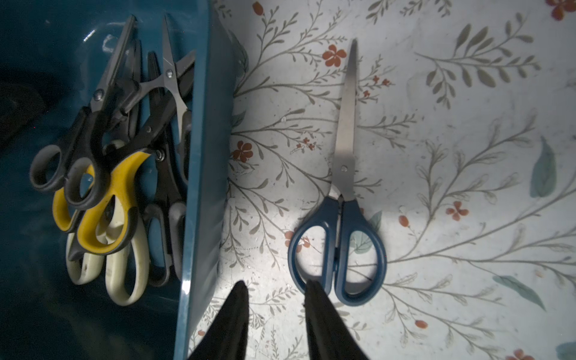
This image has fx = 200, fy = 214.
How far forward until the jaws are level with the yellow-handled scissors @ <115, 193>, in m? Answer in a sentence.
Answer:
Measured along the approach axis, the fingertips are short of the yellow-handled scissors @ <115, 193> by 0.07 metres.
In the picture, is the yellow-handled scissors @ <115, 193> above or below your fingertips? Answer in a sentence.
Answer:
The yellow-handled scissors @ <115, 193> appears above the fingertips in the picture.
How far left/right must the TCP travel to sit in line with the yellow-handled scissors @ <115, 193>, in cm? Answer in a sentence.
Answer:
The off-center distance of the yellow-handled scissors @ <115, 193> from the gripper centerline is 13 centimetres left.
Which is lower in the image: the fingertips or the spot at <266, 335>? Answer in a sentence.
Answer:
The spot at <266, 335> is lower in the image.
